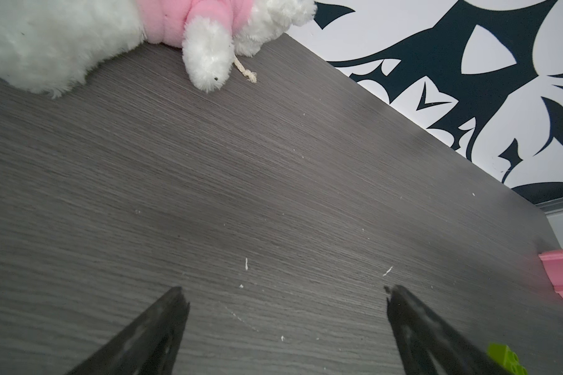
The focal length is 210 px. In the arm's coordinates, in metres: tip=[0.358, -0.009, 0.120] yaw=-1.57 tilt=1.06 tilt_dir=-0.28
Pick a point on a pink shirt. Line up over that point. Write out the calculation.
Pink shirt: pixel (165, 16)
Going straight down, the gripper lands at: (227, 304)
Offset right in the picture ≈ -0.103 m
Offset up in the picture ≈ 0.221 m
Picture right, in the arm's axes = (cos(yaw), sin(yaw)) = (cos(-1.57), sin(-1.57)) = (0.001, -1.000)
Picture up, in the arm's axes = (-sin(yaw), cos(yaw)) = (1.000, 0.001)
Move = offset right × picture right + offset up × picture up = -0.103 × (0.001, -1.000) + 0.221 × (1.000, 0.001) = (0.221, 0.103) m
Goal = tip + move = (0.358, -0.009) + (0.221, 0.103) = (0.579, 0.094) m
Distance to move = √(0.221² + 0.103²) = 0.244 m
Lined up already (within 0.02 m)? 0.244 ≥ 0.02, so no
